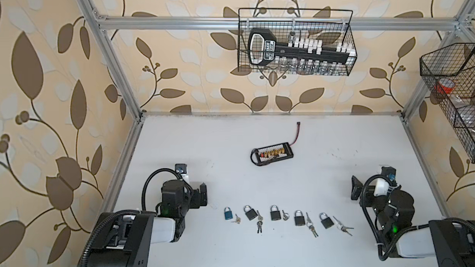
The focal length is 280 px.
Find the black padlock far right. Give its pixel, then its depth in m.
(327, 222), 0.919 m
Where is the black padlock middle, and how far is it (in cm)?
(299, 220), 92.1 cm
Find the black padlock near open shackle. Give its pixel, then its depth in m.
(275, 215), 0.935 m
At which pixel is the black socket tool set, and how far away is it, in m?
(263, 48), 0.864 m
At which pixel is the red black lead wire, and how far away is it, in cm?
(298, 123), 119.4 cm
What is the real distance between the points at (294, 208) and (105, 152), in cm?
70.0
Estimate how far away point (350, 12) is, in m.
0.89
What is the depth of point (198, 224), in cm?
99.1
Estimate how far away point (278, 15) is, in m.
0.93
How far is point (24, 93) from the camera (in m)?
0.68
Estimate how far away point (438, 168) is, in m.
1.06
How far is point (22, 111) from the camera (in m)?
0.67
